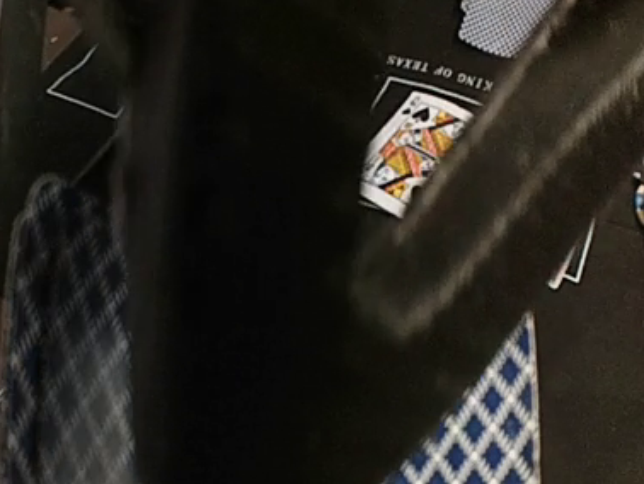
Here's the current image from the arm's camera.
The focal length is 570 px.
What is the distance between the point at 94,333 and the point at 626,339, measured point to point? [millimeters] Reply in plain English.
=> As the crow flies, the point at 94,333 to the point at 626,339 is 269 millimeters.
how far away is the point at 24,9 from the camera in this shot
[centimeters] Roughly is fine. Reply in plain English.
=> The range from the camera to the point at 24,9 is 10 centimeters.
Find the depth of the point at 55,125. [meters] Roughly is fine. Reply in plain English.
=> In camera coordinates, the point at 55,125 has a depth of 0.37 meters.
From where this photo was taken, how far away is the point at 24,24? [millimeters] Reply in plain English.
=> The point at 24,24 has a depth from the camera of 98 millimeters.
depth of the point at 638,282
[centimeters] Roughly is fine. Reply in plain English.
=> From the viewpoint of this photo, the point at 638,282 is 27 centimeters away.
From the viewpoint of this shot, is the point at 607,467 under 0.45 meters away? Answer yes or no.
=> yes
